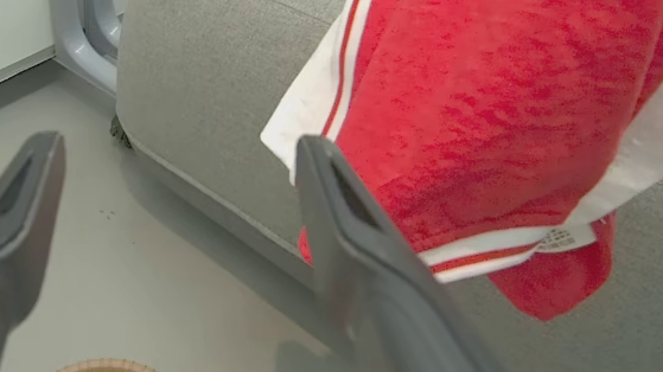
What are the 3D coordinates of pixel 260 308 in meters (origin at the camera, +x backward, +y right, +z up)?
(-0.639, -0.076, -0.131)

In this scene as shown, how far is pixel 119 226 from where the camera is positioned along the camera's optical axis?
0.659 m

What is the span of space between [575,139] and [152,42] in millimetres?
415

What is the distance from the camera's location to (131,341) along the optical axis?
570 mm

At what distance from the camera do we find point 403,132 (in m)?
0.211

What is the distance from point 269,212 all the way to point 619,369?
0.273 m

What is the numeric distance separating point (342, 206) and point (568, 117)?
123mm

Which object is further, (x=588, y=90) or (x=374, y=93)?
(x=374, y=93)

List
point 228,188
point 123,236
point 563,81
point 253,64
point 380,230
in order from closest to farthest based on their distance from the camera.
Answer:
point 380,230
point 563,81
point 253,64
point 228,188
point 123,236

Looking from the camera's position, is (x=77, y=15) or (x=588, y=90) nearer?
(x=588, y=90)

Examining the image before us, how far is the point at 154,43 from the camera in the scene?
51.9cm

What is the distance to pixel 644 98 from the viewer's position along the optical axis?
0.728ft

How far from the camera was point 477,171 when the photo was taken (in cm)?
20.7

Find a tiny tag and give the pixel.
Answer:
[572, 233]

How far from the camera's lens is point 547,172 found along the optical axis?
21.0 centimetres

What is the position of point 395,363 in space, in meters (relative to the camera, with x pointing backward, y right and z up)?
(-0.078, 0.007, -0.022)

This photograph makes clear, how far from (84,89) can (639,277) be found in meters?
0.696

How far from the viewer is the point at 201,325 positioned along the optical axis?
23.78 inches
